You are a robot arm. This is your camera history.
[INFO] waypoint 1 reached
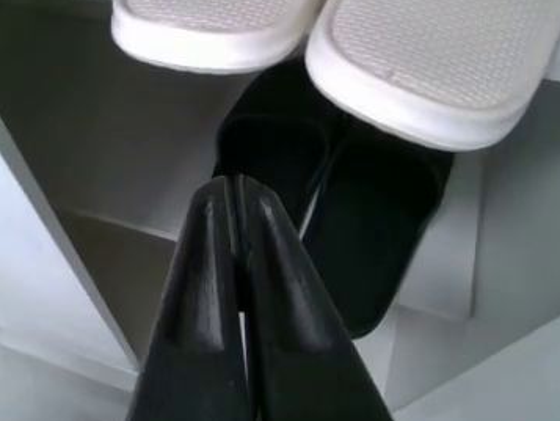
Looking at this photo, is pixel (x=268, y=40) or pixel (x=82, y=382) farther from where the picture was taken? Pixel (x=82, y=382)
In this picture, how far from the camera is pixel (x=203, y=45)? 20.8 centimeters
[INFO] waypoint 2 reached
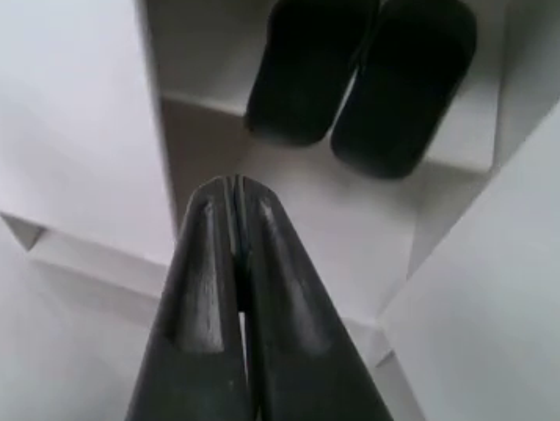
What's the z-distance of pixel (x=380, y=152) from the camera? 43.4 centimeters
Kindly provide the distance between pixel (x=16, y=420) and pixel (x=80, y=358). 12.3 centimeters
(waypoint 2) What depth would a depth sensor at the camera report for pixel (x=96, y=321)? 73.3 centimeters
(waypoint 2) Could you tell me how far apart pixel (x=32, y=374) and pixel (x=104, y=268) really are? 18.7 centimeters
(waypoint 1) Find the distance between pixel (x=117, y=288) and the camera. 66.2 centimeters
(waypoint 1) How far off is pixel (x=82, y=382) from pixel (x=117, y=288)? 15.8 centimeters
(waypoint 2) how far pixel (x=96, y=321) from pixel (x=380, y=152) 50.9 centimeters
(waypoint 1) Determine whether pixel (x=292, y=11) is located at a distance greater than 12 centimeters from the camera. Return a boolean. True
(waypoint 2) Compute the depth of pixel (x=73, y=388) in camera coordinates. 69.5 centimeters
